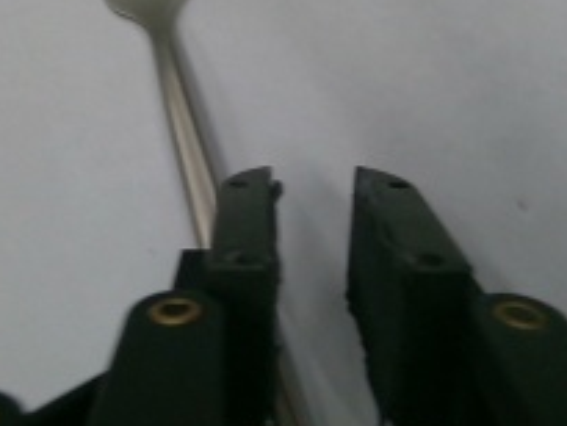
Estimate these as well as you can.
Out of the spot at 510,300 and the spot at 502,65, which is closer in?
Answer:
spot at 510,300
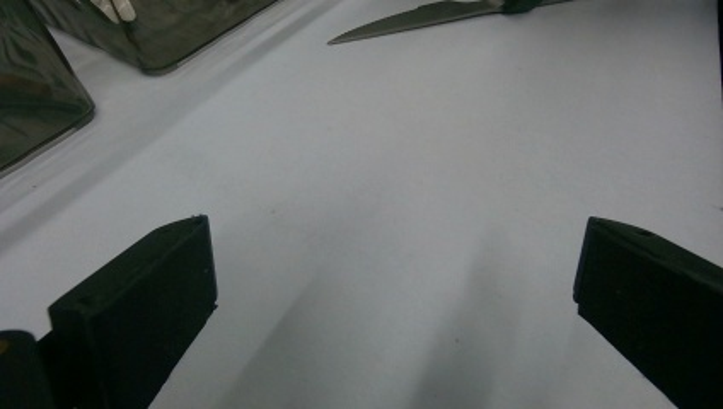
Out of the spot at 52,46 and the spot at 34,282, which is closer in?
Answer:
spot at 34,282
